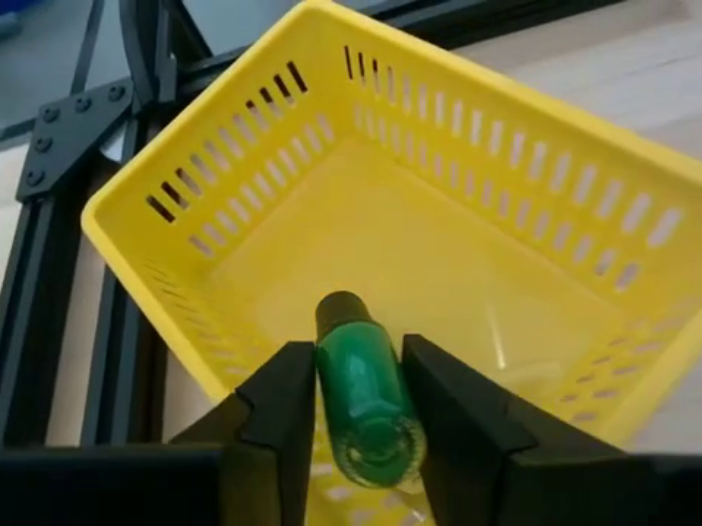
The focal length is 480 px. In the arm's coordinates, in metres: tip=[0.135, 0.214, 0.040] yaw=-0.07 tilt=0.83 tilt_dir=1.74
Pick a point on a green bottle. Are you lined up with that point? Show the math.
Green bottle: at (363, 393)
Where the gripper would land, going straight down: (356, 350)
Error right in the image ≈ 0.005 m
Error up in the image ≈ -0.014 m
Image right, in the arm's axes = (cos(yaw), sin(yaw)) = (cos(-0.07), sin(-0.07)) = (0.998, -0.070)
Image up, in the arm's axes = (-sin(yaw), cos(yaw)) = (0.070, 0.998)
Move = error right * image right + error up * image up = 0.005 * (0.998, -0.070) + (-0.014) * (0.070, 0.998) = (0.004, -0.014) m
New position = tip + move = (0.135, 0.214) + (0.004, -0.014) = (0.139, 0.200) m
Length of the move = sqrt(0.004^2 + (-0.014)^2) = 0.015 m
Lined up (within 0.02 m)? 0.015 < 0.02, so yes
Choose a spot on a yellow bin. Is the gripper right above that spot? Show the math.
Yellow bin: at (281, 192)
Where the gripper would land, going straight down: (356, 350)
Error right in the image ≈ -0.036 m
Error up in the image ≈ 0.085 m
Image right, in the arm's axes = (cos(yaw), sin(yaw)) = (cos(-0.07), sin(-0.07)) = (0.998, -0.070)
Image up, in the arm's axes = (-sin(yaw), cos(yaw)) = (0.070, 0.998)
Move = error right * image right + error up * image up = -0.036 * (0.998, -0.070) + 0.085 * (0.070, 0.998) = (-0.030, 0.087) m
New position = tip + move = (0.135, 0.214) + (-0.030, 0.087) = (0.105, 0.301) m
Length of the move = sqrt((-0.030)^2 + 0.087^2) = 0.092 m
Lined up (within 0.02 m)? 0.092 >= 0.02, so no
